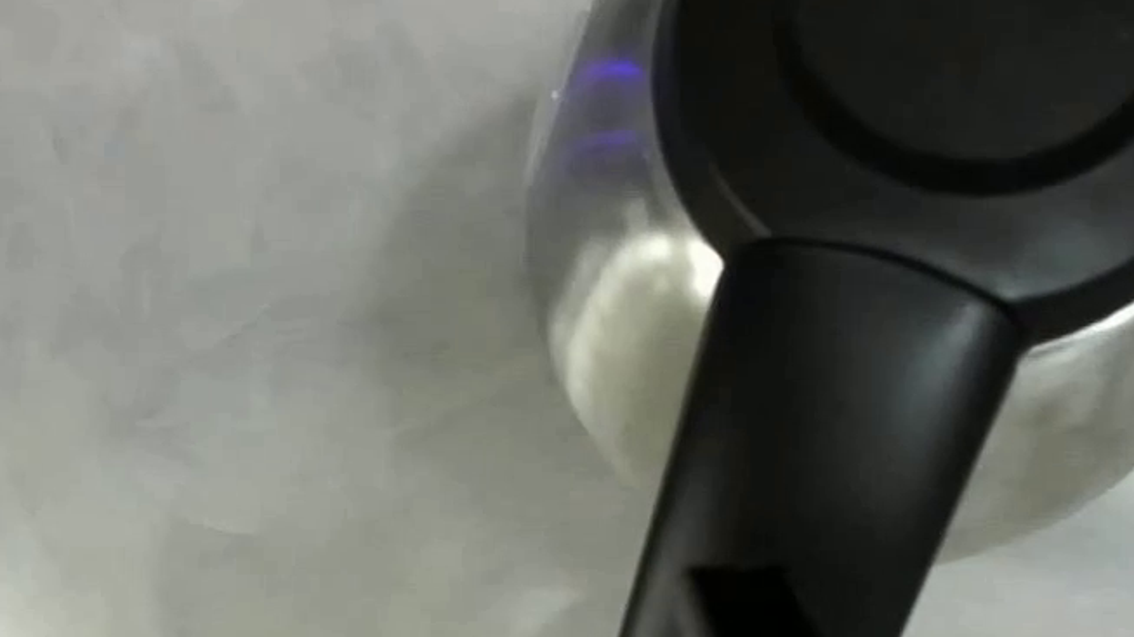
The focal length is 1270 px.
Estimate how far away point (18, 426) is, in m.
0.44
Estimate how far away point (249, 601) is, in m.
0.43
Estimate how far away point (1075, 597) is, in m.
0.39
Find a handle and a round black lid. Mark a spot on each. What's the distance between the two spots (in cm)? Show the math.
Handle: pixel (857, 354), depth ≈ 17.6 cm
Round black lid: pixel (966, 51), depth ≈ 17.7 cm
Gap in the image plane ≈ 4.5 cm
Depth gap = 17.7 - 17.6 = 0.1 cm
Total distance = sqrt(gap in the image plane^2 + depth gap^2) = sqrt(4.5^2 + 0.1^2) = 4.5 cm
